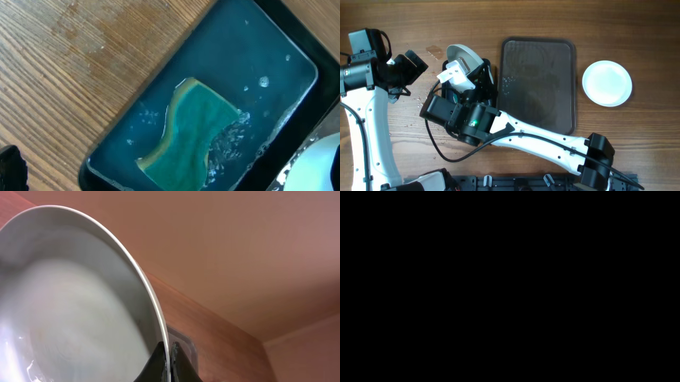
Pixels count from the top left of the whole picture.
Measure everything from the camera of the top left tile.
Q: Looking at the image, is the green sponge at (x=193, y=132) situated on the gripper's left or right?
A: right
Q: Can you tell me the distance from the gripper's fingers to the black tray at (x=330, y=75) (inches)?
A: 13.9 inches
Q: What distance along the pointing axis separates the jaws from the green sponge at (x=193, y=132) (inches)?
A: 8.1 inches
